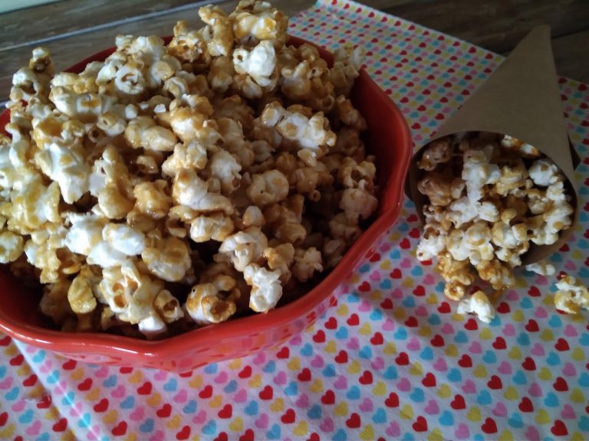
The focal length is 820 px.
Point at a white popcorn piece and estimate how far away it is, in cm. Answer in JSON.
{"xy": [477, 307], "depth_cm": 51.3}
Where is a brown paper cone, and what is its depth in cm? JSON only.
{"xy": [517, 117], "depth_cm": 50.8}
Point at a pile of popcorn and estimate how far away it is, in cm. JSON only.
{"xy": [487, 211], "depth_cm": 51.3}
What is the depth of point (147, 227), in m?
0.435
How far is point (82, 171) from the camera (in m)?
0.438
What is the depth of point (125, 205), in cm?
43.6
